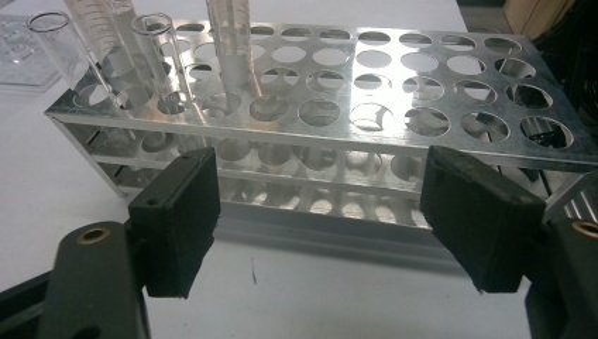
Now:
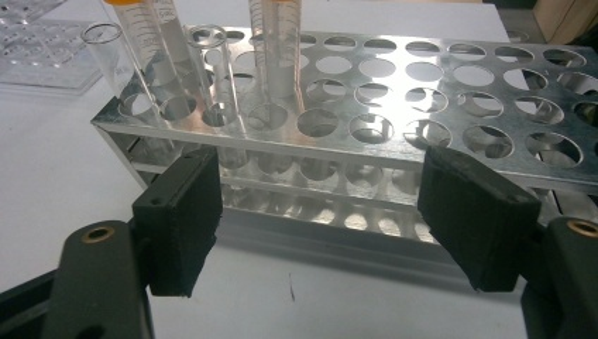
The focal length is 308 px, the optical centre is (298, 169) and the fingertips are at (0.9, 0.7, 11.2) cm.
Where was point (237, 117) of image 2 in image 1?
[192, 105]
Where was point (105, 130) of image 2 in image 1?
[60, 122]
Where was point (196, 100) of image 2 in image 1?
[153, 90]
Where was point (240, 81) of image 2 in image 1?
[200, 71]
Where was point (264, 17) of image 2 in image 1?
[213, 7]
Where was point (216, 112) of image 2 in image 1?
[172, 100]
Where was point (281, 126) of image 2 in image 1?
[234, 112]
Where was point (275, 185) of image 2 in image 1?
[243, 173]
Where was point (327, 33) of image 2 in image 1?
[284, 24]
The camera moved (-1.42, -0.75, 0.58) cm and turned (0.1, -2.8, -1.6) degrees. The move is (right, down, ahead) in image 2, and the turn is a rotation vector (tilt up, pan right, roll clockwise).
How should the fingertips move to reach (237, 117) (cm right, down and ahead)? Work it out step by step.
Match in image 1: (192, 105)
Lens distortion: small
Corrected for the turn = (192, 105) rotated by (-0.1, 2.8, 1.6) degrees = (210, 104)
Parallax in x = 210 - 237 = -27 px
Pixels from centre = 210 - 298 = -88 px
Depth = (focal length * move right - pixels from centre * move ahead) / parallax = (308 * (-1.42) - (-88) * 0.58) / (-27) = (-437.36 - (-51.04)) / (-27) = -386.32 / (-27) = 14.3 cm
Right of the camera = (x - centre x) * depth / focal length = (237 - 298) * 14.3 / 308 = -2.8 cm
Down from the camera = (y - centre y) * depth / focal length = (117 - 169) * 14.3 / 308 = -2.4 cm
From the fingertips = (right, down, depth) - fingertips = (-2.8, -2.4, 14.3) - (0.9, 0.7, 11.2) = (-3.7, -3.1, 3.1) cm
Between the fingers? no
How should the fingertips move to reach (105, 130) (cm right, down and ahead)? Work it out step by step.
Match in image 1: (60, 122)
Lens distortion: small
Corrected for the turn = (60, 122) rotated by (-0.1, 2.8, 1.6) degrees = (85, 118)
Parallax in x = 85 - 105 = -20 px
Pixels from centre = 85 - 298 = -213 px
Depth = (focal length * move right - pixels from centre * move ahead) / parallax = (308 * (-1.42) - (-213) * 0.58) / (-20) = (-437.36 - (-123.54)) / (-20) = -313.82 / (-20) = 15.7 cm
Right of the camera: about -10.0 cm
Down from the camera: about -2.0 cm
From the fingertips = (right, down, depth) - fingertips = (-10.0, -2.0, 15.7) - (0.9, 0.7, 11.2) = (-10.9, -2.7, 4.5) cm
Between the fingers? no
